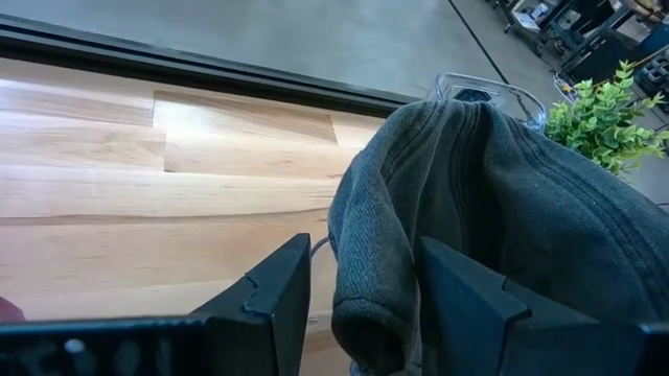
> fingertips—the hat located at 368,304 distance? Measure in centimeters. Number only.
2.0
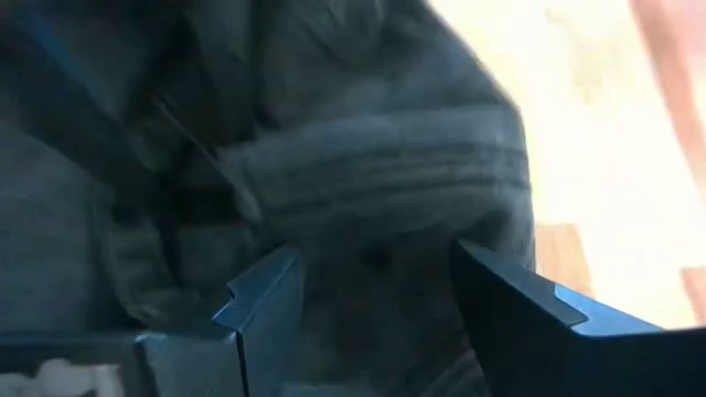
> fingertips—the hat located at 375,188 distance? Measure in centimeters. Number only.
2.5
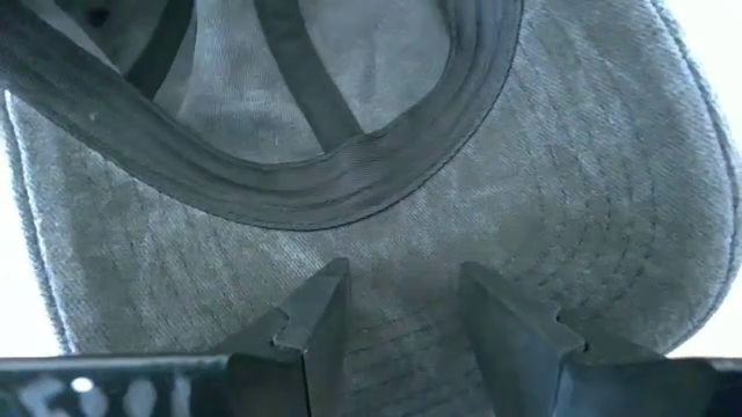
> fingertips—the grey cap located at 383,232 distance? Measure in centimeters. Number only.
1.5
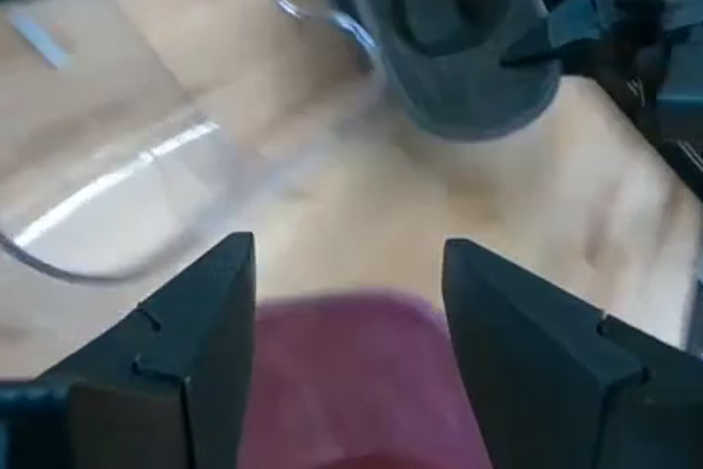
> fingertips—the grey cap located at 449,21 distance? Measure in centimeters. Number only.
32.9
